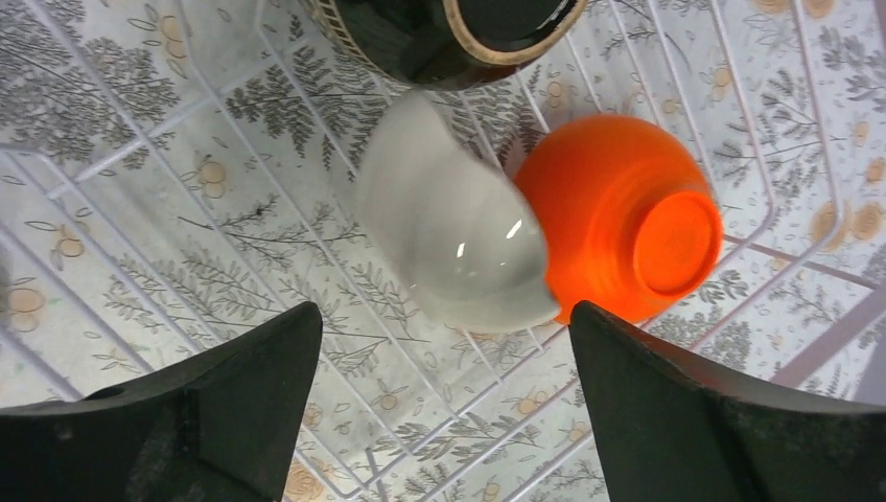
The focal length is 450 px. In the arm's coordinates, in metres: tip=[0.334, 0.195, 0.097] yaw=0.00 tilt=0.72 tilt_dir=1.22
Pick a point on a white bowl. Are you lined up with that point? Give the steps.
White bowl: at (444, 213)
Spot straight below the gripper: (422, 286)
Gap right in the picture ≈ 0.007 m
Gap up in the picture ≈ 0.030 m
Picture right, in the arm's axes = (cos(yaw), sin(yaw)) = (cos(0.00), sin(0.00)) = (1.000, 0.000)
Picture up, in the arm's axes = (-sin(yaw), cos(yaw)) = (0.000, 1.000)
Move = gap right * picture right + gap up * picture up = 0.007 * (1.000, 0.000) + 0.030 * (0.000, 1.000) = (0.007, 0.030) m
Target = tip + move = (0.334, 0.195) + (0.007, 0.030) = (0.341, 0.225) m
Distance to move = sqrt(0.007^2 + 0.030^2) = 0.031 m
Lined up (within 0.02 m)? 0.031 >= 0.02, so no
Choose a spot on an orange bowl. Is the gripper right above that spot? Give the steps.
Orange bowl: at (610, 178)
Spot straight below the gripper: (422, 286)
Gap right in the picture ≈ 0.081 m
Gap up in the picture ≈ 0.041 m
Picture right, in the arm's axes = (cos(yaw), sin(yaw)) = (cos(0.00), sin(0.00)) = (1.000, 0.000)
Picture up, in the arm's axes = (-sin(yaw), cos(yaw)) = (0.000, 1.000)
Move = gap right * picture right + gap up * picture up = 0.081 * (1.000, 0.000) + 0.041 * (0.000, 1.000) = (0.081, 0.041) m
Target = tip + move = (0.334, 0.195) + (0.081, 0.041) = (0.415, 0.236) m
Distance to move = sqrt(0.081^2 + 0.041^2) = 0.091 m
Lined up (within 0.02 m)? 0.091 >= 0.02, so no
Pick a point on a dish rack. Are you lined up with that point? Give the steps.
Dish rack: at (620, 68)
Spot straight below the gripper: (422, 286)
Gap right in the picture ≈ 0.131 m
Gap up in the picture ≈ 0.100 m
Picture right, in the arm's axes = (cos(yaw), sin(yaw)) = (cos(0.00), sin(0.00)) = (1.000, 0.000)
Picture up, in the arm's axes = (-sin(yaw), cos(yaw)) = (0.000, 1.000)
Move = gap right * picture right + gap up * picture up = 0.131 * (1.000, 0.000) + 0.100 * (0.000, 1.000) = (0.131, 0.100) m
Target = tip + move = (0.334, 0.195) + (0.131, 0.100) = (0.465, 0.295) m
Distance to move = sqrt(0.131^2 + 0.100^2) = 0.165 m
Lined up (within 0.02 m)? 0.165 >= 0.02, so no
